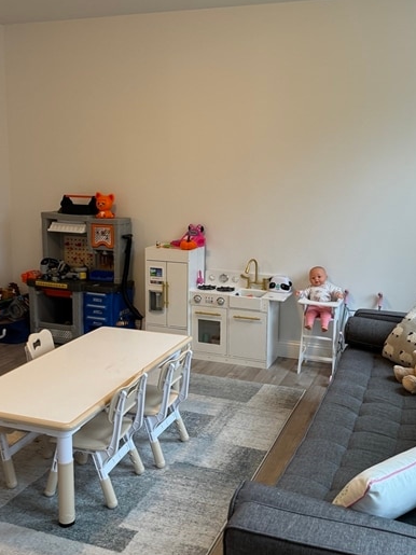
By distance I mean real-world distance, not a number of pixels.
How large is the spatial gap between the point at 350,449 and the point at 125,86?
145 inches

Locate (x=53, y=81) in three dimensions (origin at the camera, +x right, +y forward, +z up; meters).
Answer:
(-1.39, 5.09, 1.77)

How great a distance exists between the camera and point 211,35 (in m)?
4.46

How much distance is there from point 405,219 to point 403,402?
1763 mm

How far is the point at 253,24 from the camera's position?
4.31 m

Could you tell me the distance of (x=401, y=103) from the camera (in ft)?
13.2

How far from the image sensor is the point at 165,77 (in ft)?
15.4

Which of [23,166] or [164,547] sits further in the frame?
[23,166]

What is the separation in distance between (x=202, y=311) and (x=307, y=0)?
2.52m

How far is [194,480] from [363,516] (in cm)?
151

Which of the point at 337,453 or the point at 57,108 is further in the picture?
the point at 57,108

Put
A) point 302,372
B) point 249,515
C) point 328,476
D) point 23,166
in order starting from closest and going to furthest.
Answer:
point 249,515 < point 328,476 < point 302,372 < point 23,166

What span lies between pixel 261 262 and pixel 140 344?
168 cm

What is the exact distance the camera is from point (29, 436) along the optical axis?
2927mm

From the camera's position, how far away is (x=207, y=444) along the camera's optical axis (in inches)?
128

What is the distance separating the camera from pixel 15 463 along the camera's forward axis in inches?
121

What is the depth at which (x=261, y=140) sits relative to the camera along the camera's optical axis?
4.46 metres

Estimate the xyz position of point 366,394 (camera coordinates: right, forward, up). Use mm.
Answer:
(814, 2895, -598)

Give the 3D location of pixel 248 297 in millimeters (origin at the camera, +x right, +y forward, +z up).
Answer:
(315, 4388, -155)

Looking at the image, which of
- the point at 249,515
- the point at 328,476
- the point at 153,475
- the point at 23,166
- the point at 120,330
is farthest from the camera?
the point at 23,166

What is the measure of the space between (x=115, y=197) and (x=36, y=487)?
2842 mm

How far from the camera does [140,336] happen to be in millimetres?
3429

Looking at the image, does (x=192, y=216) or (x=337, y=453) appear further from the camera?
(x=192, y=216)
